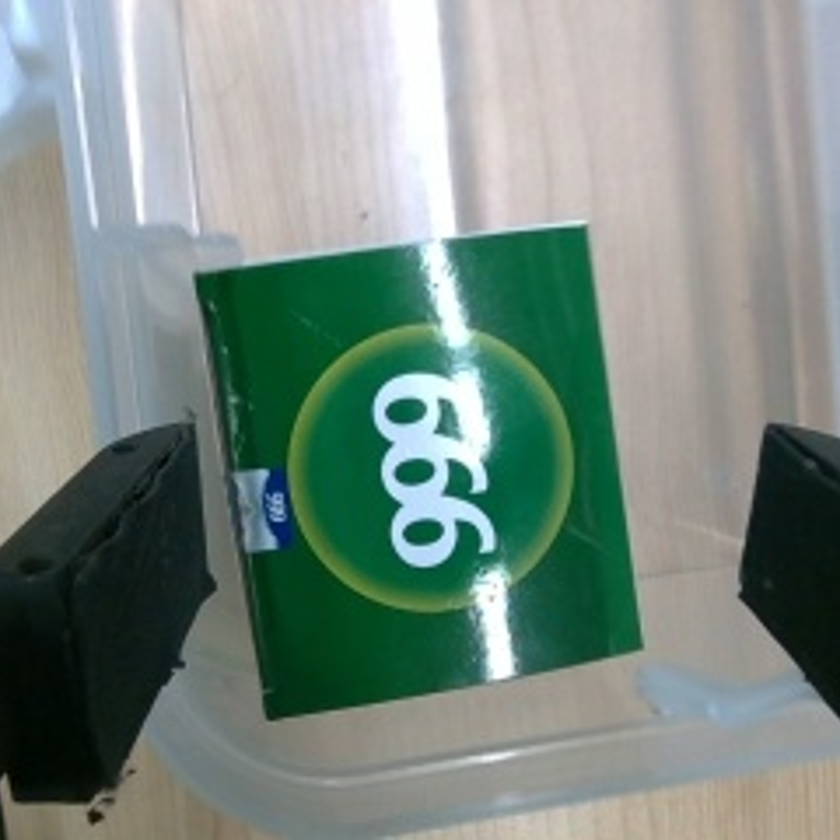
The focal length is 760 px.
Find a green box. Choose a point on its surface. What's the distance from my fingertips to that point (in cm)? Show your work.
Where the fingertips would meet: pixel (468, 464), depth ≈ 11.2 cm
Green box: pixel (407, 358), depth ≈ 14.2 cm
Forward = object depth - fingertip depth = 14.2 - 11.2 = 3.0 cm
Right of the fingertips ≈ -0.9 cm
Down from the fingertips ≈ -1.8 cm
Straight-line distance = √(forward² + right² + down²) = √(3.0² + (-0.9)² + (-1.8)²) = 3.6 cm
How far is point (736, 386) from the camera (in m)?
0.23
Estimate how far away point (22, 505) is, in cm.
21.1
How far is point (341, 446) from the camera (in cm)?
14.1
